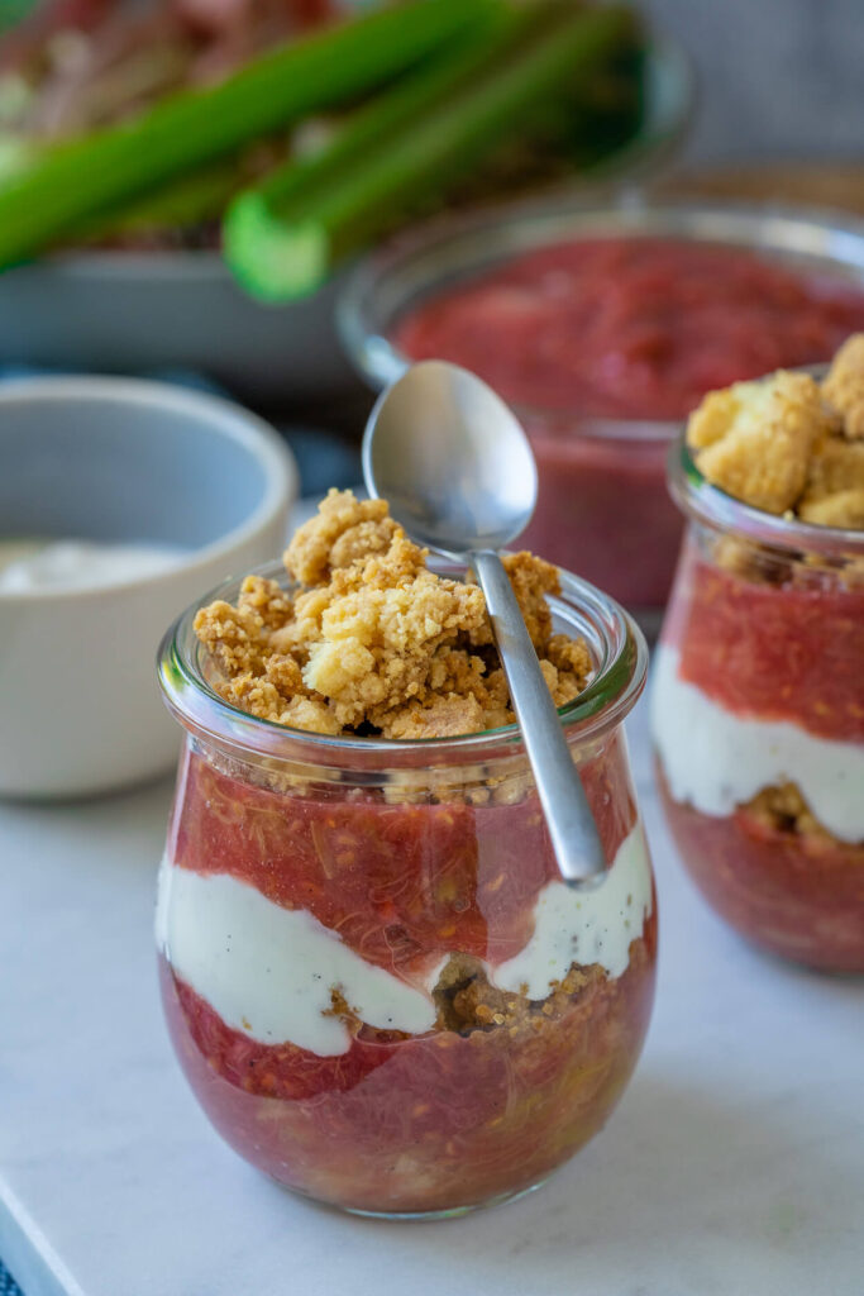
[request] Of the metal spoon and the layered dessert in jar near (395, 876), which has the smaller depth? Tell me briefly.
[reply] Going with the layered dessert in jar.
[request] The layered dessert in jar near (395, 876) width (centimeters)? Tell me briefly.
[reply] About 6.7 centimeters, judging by the image.
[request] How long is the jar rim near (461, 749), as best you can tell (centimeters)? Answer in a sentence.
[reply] It's about 6.6 centimeters long.
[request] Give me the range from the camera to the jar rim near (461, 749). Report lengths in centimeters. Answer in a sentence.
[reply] The depth is 32.1 centimeters.
